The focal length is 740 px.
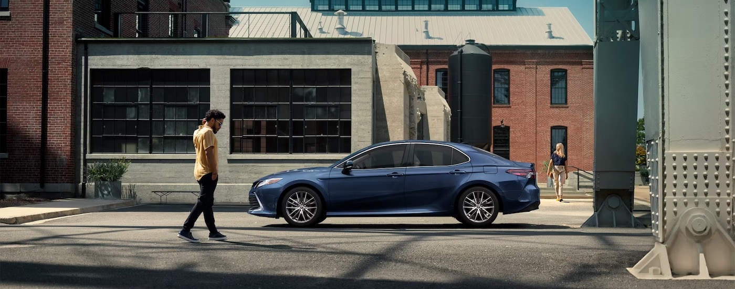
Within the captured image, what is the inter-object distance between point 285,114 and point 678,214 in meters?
15.3

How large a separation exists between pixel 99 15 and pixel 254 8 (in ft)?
129

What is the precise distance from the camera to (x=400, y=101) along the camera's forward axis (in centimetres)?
2167

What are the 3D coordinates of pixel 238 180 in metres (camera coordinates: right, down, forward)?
(-3.58, 1.00, 20.59)

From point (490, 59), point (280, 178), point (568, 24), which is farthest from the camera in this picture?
point (568, 24)

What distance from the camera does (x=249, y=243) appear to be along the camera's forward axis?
8625 millimetres

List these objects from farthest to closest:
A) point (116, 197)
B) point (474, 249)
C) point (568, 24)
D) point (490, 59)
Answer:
point (568, 24), point (490, 59), point (116, 197), point (474, 249)

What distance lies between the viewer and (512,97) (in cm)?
4756

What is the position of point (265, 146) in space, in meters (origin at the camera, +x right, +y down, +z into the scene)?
(-2.84, 0.05, 20.72)

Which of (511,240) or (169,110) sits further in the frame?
(169,110)

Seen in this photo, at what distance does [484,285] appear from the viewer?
602 centimetres

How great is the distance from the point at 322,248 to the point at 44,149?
14.9 metres

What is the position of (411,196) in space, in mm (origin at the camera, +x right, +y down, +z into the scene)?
(688, 820, 11625)

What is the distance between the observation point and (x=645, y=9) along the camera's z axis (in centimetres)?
686

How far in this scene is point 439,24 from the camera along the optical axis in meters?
51.6

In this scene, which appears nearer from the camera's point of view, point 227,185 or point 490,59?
point 227,185

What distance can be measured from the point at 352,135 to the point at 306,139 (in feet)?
4.24

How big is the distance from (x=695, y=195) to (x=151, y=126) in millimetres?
17280

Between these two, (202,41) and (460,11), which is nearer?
(202,41)

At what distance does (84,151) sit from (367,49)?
8.47 m

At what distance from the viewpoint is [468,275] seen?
21.0 ft

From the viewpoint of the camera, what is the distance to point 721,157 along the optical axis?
6.04 m

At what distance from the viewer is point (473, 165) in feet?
38.2
